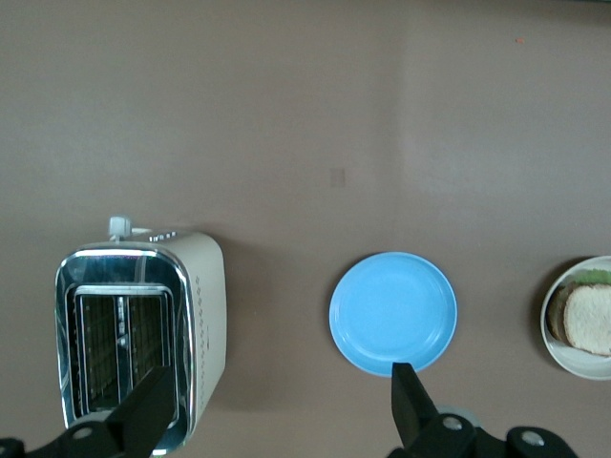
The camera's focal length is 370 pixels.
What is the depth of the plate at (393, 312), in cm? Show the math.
Real size ≈ 19.5 cm
Edges: (331, 326), (454, 300)
Apparent size = √((454 - 331)² + (326 - 300)²) = 126 px
Depth = focal length × real size / apparent size = 370 × 19.5 / 126 = 57.3 cm
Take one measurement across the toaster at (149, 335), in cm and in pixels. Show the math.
Real size ≈ 21.2 cm
Edges: (56, 335), (225, 335)
Apparent size = 225 - 56 = 169 px
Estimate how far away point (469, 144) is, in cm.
56.6
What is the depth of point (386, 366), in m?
0.586
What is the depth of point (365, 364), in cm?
58.4
